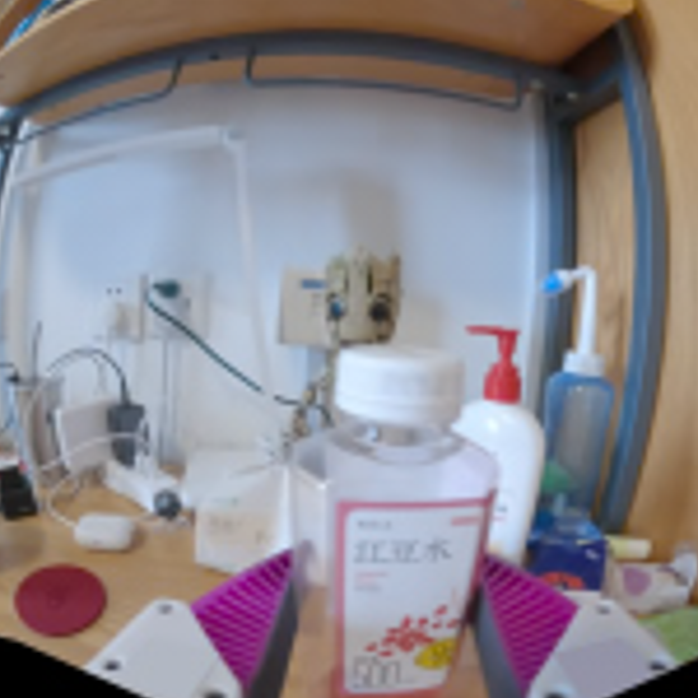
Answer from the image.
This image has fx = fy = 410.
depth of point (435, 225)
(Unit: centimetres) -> 47.3 centimeters
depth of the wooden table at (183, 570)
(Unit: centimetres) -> 26.7 centimeters
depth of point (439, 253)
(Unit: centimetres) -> 47.6 centimeters
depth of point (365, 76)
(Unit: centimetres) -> 42.3 centimeters
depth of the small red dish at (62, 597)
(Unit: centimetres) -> 19.4 centimeters
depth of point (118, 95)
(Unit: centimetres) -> 40.2 centimeters
